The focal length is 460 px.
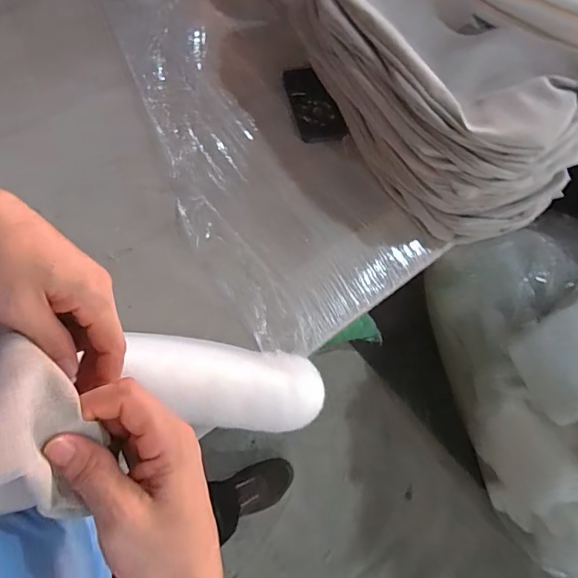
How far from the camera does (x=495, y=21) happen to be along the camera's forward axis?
0.753m

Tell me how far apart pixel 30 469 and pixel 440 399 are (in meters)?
1.247

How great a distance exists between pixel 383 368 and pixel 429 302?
0.933ft

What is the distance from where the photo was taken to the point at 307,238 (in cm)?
70.4

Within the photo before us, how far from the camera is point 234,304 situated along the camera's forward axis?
0.650 meters

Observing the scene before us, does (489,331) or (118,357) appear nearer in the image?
(118,357)

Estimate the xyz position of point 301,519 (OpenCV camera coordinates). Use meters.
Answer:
(0.026, 0.584, 1.259)

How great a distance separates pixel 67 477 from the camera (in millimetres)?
276

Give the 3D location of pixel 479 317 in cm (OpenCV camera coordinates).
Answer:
(47.0, 6.2, 118.0)

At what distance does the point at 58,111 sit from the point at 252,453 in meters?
0.968

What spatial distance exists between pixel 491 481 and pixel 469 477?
0.323 ft

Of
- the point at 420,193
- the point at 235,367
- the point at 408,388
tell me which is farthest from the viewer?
the point at 408,388

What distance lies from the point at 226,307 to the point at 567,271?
88.7 cm

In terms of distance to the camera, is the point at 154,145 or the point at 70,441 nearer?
the point at 70,441

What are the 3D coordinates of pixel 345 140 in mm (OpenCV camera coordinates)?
(97, -261, 774)

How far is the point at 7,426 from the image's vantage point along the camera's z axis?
240 millimetres

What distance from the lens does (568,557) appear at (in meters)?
1.130

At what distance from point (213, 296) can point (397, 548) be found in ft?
3.098

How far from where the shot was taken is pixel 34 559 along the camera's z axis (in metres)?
0.309

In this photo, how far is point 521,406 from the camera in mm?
1097

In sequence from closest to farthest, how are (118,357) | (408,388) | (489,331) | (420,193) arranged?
(118,357) < (420,193) < (489,331) < (408,388)

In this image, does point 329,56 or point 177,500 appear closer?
point 177,500

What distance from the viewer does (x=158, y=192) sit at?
0.703 metres
